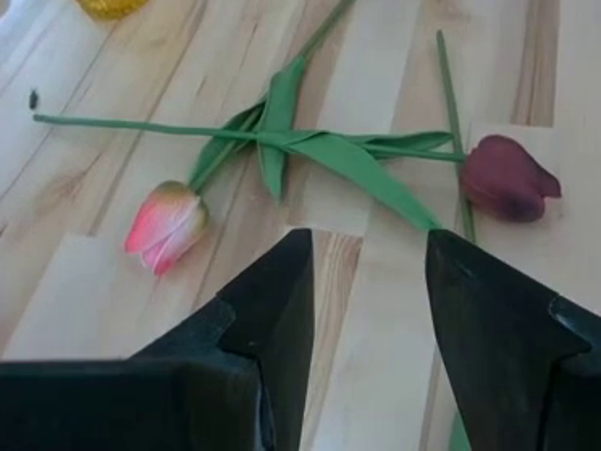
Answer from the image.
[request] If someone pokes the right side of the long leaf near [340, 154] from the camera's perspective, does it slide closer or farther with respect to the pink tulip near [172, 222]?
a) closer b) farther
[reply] a
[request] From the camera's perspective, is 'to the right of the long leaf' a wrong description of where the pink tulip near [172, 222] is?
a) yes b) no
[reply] a
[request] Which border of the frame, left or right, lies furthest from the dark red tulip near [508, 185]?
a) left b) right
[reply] a
